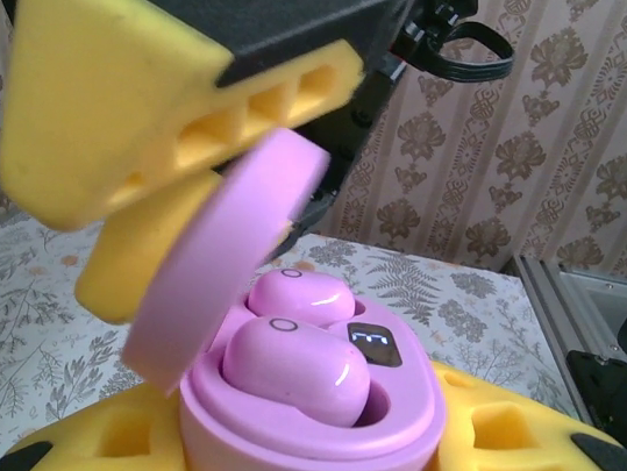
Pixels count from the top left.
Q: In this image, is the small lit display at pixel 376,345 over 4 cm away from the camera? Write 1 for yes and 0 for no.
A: 1
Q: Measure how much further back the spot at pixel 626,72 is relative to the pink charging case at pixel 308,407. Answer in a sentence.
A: The spot at pixel 626,72 is farther from the camera than the pink charging case at pixel 308,407 by 51.3 cm.
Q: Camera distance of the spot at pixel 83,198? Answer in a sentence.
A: From the viewpoint of this photo, the spot at pixel 83,198 is 6.5 cm away.
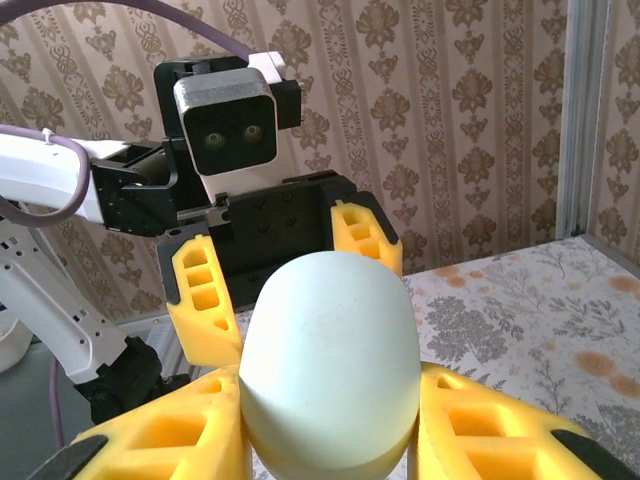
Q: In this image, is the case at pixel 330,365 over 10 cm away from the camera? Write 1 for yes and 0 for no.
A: 0
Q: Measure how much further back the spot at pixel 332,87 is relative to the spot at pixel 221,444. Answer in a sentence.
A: The spot at pixel 332,87 is farther from the camera than the spot at pixel 221,444 by 59.3 cm.
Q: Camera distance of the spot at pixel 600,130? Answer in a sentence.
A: From the viewpoint of this photo, the spot at pixel 600,130 is 66.2 cm away.
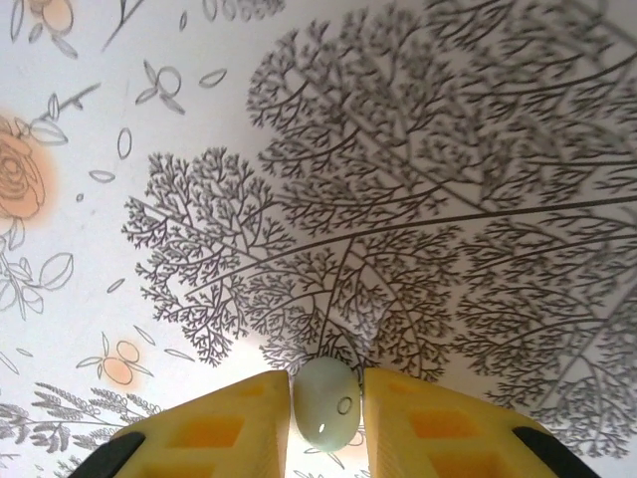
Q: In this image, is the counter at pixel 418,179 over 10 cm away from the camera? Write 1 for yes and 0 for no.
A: 0
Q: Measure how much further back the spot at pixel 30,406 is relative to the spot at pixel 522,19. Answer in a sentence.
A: The spot at pixel 30,406 is farther from the camera than the spot at pixel 522,19 by 9.1 cm.
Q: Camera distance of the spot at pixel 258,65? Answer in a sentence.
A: From the viewpoint of this photo, the spot at pixel 258,65 is 7.5 cm away.
